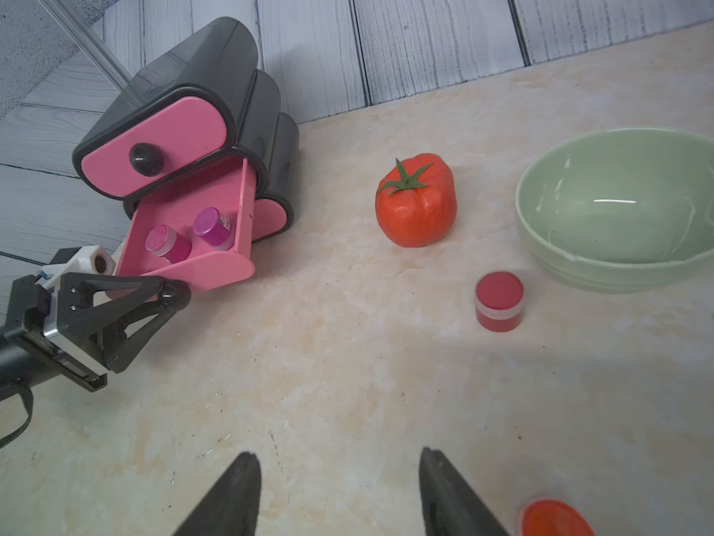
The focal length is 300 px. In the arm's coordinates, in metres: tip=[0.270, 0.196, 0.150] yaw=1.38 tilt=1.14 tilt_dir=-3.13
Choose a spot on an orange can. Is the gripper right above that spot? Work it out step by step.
Orange can: at (552, 517)
Going straight down, the gripper lands at: (425, 491)
Gap right in the picture ≈ 0.067 m
Gap up in the picture ≈ -0.014 m
Picture right, in the arm's axes = (cos(yaw), sin(yaw)) = (cos(1.38), sin(1.38)) = (0.190, 0.982)
Picture up, in the arm's axes = (-sin(yaw), cos(yaw)) = (-0.982, 0.190)
Move = gap right × picture right + gap up × picture up = 0.067 × (0.190, 0.982) + (-0.014) × (-0.982, 0.190) = (0.026, 0.063) m
New position = tip + move = (0.270, 0.196) + (0.026, 0.063) = (0.296, 0.259) m
Distance to move = √(0.026² + 0.063²) = 0.068 m
Lined up (within 0.02 m)? 0.068 ≥ 0.02, so no
